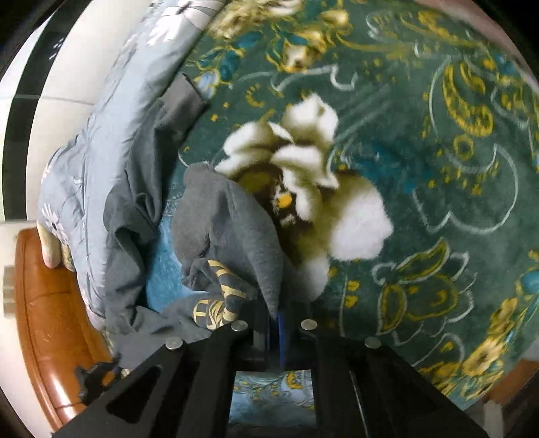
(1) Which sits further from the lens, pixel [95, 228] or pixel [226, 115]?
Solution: Pixel [95, 228].
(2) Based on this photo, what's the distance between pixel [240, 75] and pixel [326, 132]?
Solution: 12.4 cm.
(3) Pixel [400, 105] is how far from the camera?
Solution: 10.0 cm.
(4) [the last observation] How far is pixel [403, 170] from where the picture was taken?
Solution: 10.6 cm.
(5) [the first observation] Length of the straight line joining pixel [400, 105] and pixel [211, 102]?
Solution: 19.3 cm.
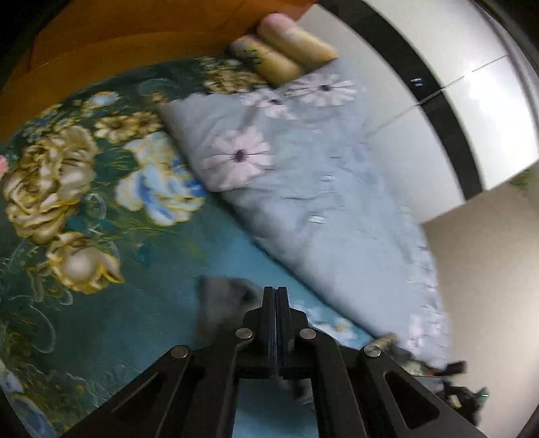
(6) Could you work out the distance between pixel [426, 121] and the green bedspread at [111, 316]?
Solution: 171.7 cm.
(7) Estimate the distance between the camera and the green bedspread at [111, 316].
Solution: 20.8 cm.
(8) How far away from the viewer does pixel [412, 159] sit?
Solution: 118.4 cm.
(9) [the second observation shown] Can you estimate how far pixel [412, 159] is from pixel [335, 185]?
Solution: 108.5 cm.
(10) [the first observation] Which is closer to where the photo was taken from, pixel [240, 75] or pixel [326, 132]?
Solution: Pixel [326, 132].
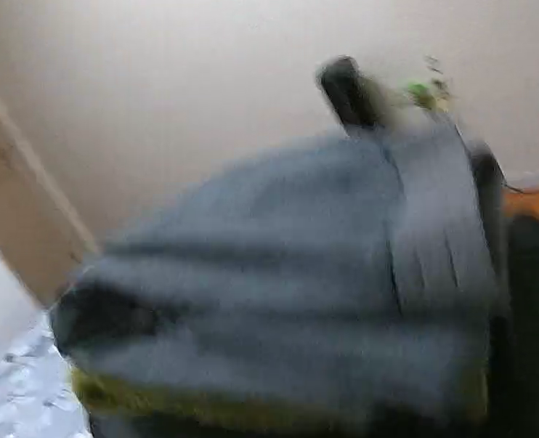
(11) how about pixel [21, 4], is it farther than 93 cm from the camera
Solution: Yes.
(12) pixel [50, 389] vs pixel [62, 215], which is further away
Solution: Pixel [62, 215].
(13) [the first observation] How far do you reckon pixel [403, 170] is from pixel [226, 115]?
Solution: 16.9 cm.
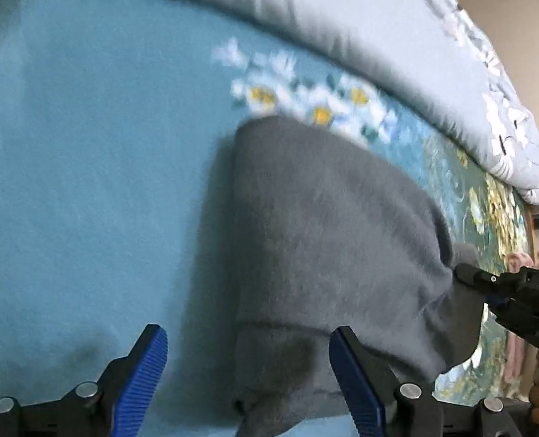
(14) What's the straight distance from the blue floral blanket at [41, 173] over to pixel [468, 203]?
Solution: 54.5 cm.
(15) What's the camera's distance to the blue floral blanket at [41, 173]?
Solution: 14.4 cm.
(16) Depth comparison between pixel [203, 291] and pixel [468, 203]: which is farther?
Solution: Pixel [468, 203].
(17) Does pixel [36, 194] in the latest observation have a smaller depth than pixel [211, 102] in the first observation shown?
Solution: Yes.
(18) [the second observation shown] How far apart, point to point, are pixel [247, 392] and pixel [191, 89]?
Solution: 72.6 cm.
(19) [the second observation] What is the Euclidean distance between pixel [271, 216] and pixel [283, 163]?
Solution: 13.3 cm.
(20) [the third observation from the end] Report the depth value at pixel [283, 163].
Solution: 43.7 cm.
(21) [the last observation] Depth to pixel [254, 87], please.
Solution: 24.3 cm.
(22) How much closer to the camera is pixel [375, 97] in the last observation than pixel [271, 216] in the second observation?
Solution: 5.5 cm.
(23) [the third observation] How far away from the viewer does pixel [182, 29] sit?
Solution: 164.0 cm.
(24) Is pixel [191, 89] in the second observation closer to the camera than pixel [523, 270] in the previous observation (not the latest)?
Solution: No.
